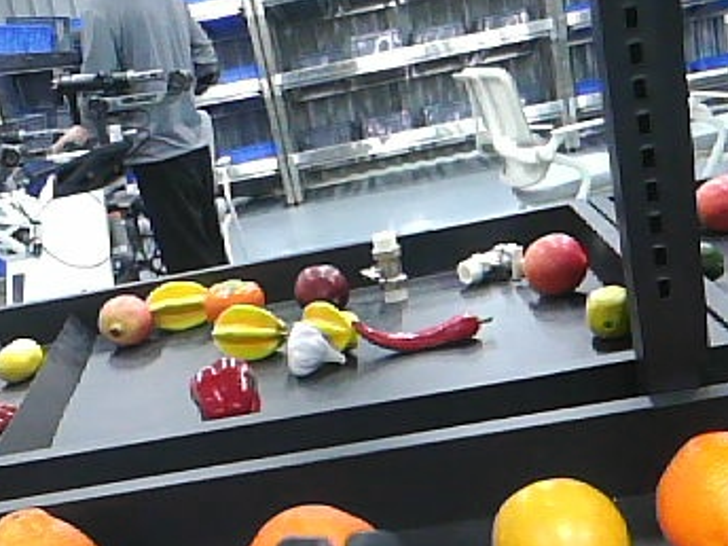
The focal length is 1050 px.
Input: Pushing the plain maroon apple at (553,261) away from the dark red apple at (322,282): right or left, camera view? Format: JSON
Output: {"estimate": "right"}
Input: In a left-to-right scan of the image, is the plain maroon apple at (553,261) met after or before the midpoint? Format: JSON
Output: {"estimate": "after"}
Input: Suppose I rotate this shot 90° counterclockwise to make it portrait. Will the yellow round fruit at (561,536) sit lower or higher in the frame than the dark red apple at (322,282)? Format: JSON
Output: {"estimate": "higher"}
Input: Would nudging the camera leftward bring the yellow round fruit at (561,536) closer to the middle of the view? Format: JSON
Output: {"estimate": "no"}
